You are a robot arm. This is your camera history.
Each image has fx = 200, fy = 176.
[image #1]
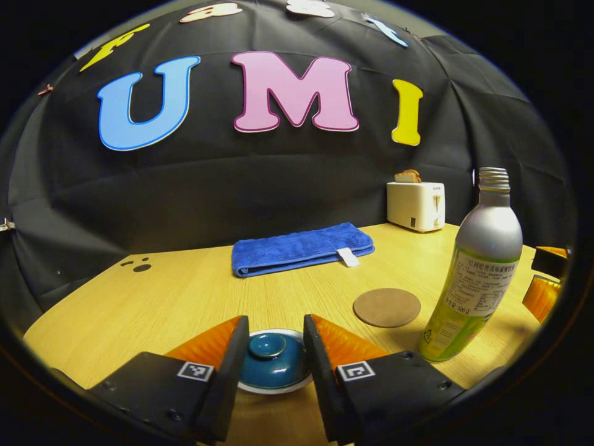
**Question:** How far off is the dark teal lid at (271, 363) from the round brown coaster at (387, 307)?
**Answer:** about 19.0 centimeters

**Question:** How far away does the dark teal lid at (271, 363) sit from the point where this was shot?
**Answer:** about 9.9 centimeters

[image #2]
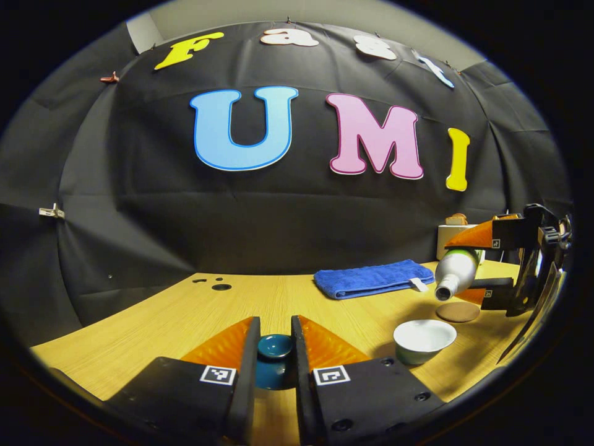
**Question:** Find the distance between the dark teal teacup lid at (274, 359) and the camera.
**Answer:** about 9.5 centimeters

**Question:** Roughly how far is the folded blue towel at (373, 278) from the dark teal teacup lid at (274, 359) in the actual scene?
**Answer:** about 47.2 centimeters

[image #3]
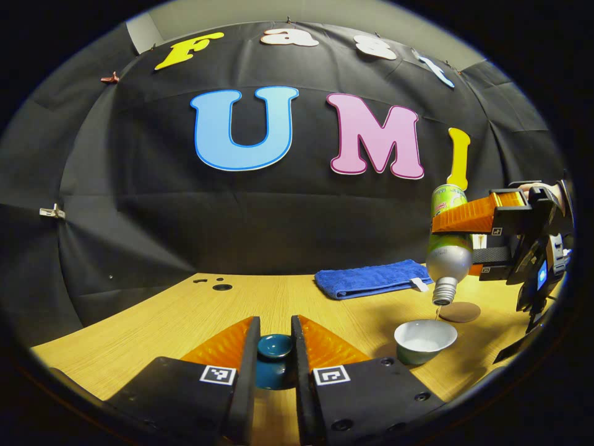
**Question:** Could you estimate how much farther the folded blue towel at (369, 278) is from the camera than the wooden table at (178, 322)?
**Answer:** about 23.8 centimeters

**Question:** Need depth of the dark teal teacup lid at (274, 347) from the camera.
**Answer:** about 10.3 centimeters

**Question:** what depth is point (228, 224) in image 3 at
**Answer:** about 57.8 centimeters

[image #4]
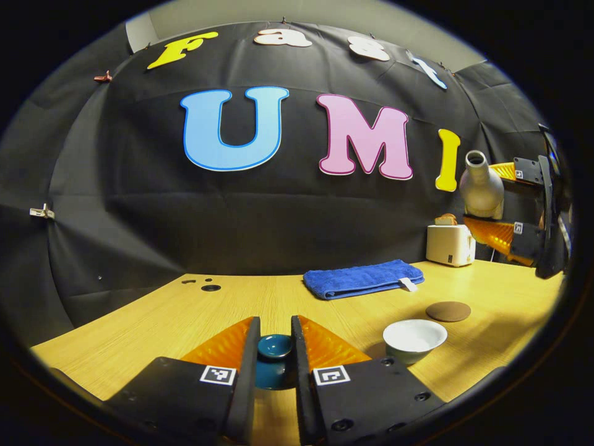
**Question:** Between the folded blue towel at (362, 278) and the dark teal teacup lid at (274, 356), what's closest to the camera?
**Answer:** the dark teal teacup lid

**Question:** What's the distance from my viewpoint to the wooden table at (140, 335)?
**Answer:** about 19.0 centimeters

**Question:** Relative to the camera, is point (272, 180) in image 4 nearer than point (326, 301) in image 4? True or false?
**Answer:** false

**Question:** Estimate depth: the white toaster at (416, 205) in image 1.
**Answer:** about 53.4 centimeters

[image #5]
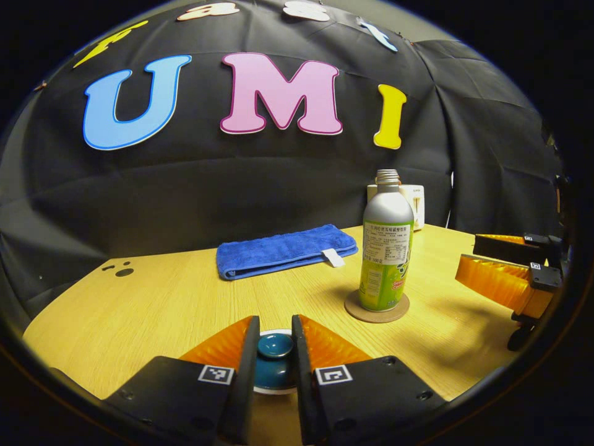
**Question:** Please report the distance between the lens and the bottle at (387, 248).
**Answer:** about 20.6 centimeters

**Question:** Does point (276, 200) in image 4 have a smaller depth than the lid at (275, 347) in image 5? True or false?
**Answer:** false

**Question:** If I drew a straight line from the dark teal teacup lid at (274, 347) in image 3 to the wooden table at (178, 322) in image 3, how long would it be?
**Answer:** about 28.2 centimeters

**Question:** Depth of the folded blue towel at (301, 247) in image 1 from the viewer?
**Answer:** about 48.3 centimeters

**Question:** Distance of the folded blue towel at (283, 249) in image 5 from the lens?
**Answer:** about 49.1 centimeters

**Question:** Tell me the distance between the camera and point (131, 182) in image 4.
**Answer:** about 45.6 centimeters

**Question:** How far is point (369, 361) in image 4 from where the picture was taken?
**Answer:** about 6.6 centimeters

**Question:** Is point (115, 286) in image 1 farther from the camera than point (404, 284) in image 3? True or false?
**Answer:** false

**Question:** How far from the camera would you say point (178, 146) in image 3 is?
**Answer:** about 48.2 centimeters

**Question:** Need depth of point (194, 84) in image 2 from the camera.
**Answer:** about 44.1 centimeters

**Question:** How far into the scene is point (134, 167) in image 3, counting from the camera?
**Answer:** about 46.4 centimeters

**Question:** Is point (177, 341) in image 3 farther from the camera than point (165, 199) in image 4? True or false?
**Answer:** false

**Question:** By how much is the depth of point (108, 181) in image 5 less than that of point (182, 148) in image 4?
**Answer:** 13.4 centimeters

